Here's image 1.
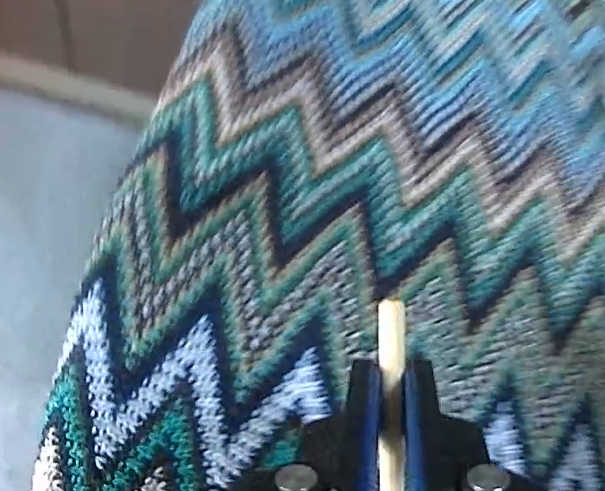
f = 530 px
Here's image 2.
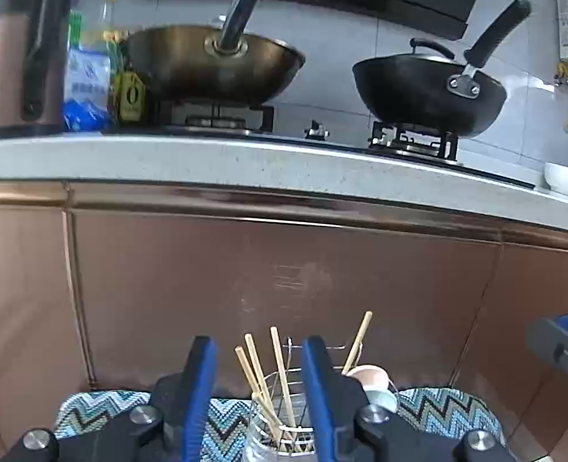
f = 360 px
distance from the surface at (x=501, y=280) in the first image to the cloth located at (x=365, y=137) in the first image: 3.4 inches.
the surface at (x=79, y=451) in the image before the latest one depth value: 6.6 inches.
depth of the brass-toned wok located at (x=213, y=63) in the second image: 19.7 inches.
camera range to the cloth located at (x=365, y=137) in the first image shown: 9.1 inches.
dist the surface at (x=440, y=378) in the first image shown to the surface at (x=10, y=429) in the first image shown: 23.7 inches.
